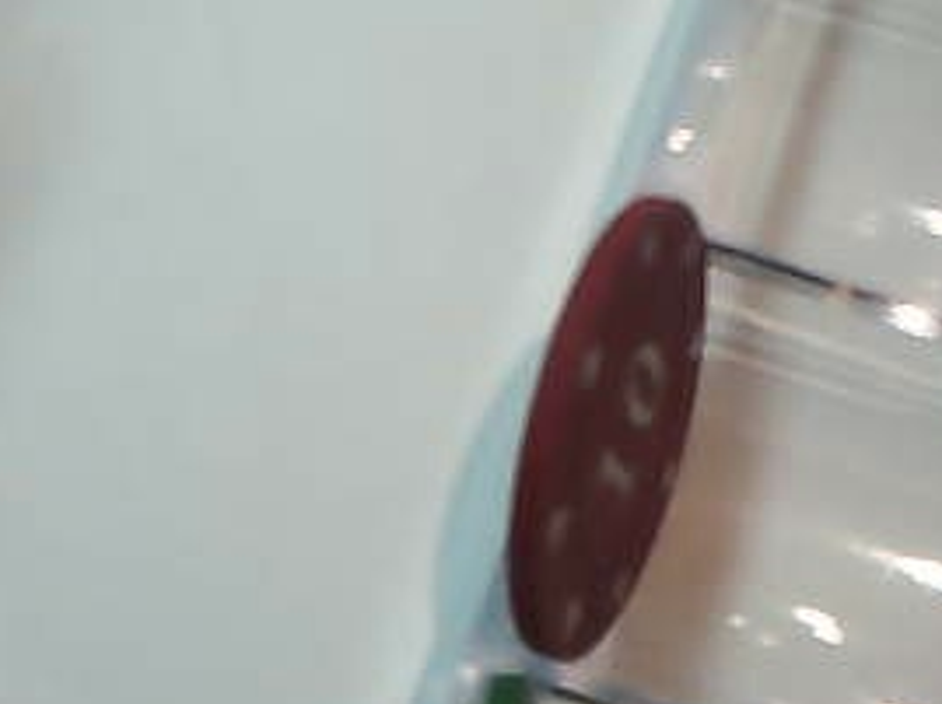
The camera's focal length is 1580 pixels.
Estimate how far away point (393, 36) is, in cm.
16.7
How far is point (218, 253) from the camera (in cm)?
15.7
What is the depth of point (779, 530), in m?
0.148
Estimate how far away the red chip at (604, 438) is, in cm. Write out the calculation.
True size ≈ 3.6 cm
Endpoints: (550, 656), (664, 201)
Apparent size = √((664 − 550)² + (656 − 201)²) = 469 px
Depth = focal length × true size / apparent size = 1580 × 3.6 / 469 = 12.1 cm
